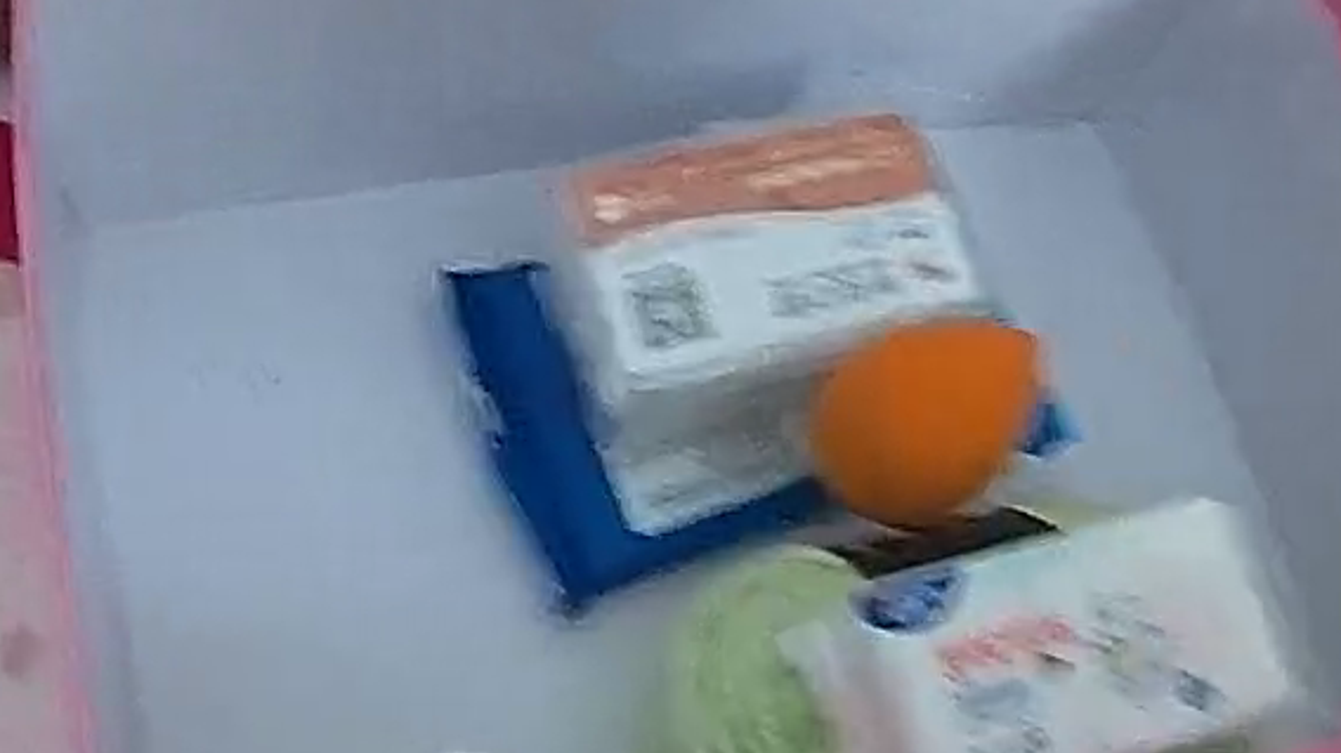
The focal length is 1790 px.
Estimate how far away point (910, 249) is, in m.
0.374
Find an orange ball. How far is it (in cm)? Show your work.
Location: (924, 418)
Opposite edges: (803, 424), (1035, 424)
Span in pixels = 1035 - 803 = 232 px
Physical span ≈ 4.6 cm
Distance from the camera = focal length · physical span / span in pixels = 1790 · 4.6 / 232 = 35.5 cm
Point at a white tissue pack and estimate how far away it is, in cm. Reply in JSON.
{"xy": [1061, 692], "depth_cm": 30.0}
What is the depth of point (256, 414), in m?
0.372
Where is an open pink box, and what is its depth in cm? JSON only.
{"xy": [1283, 230], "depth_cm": 41.5}
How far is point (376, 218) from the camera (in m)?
0.400
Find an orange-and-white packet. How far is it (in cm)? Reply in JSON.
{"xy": [754, 265], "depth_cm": 36.5}
